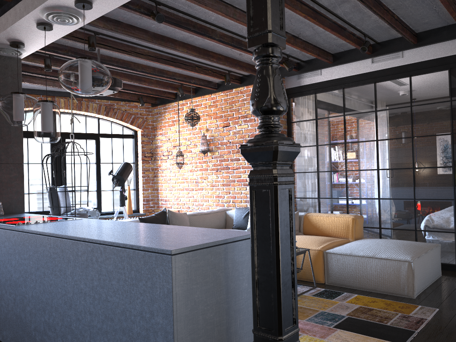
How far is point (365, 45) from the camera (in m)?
4.44
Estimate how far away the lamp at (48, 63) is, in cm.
485.9
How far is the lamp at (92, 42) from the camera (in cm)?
418.7
